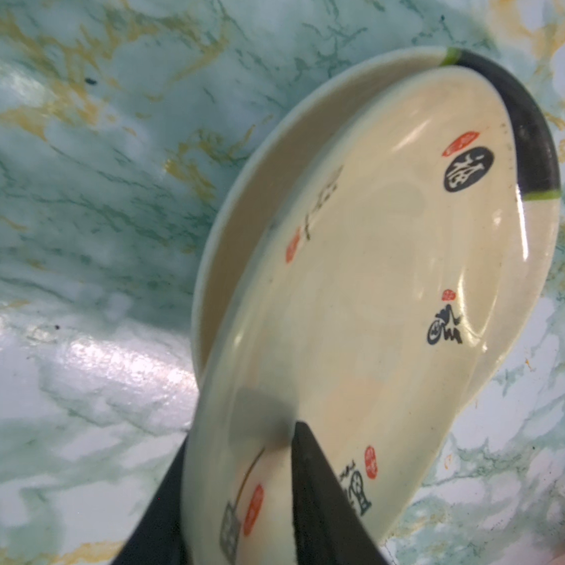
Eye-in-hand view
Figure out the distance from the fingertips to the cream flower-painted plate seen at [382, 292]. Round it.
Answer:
The cream flower-painted plate seen at [382, 292] is 7 centimeters away.
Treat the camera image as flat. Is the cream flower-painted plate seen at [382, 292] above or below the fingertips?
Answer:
In the camera image, the cream flower-painted plate seen at [382, 292] is above the fingertips.
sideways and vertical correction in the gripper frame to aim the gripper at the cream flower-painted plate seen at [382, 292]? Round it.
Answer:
To line the gripper up with the cream flower-painted plate seen at [382, 292] in its own frame, it should move 5 centimeters right and 2 centimeters up.
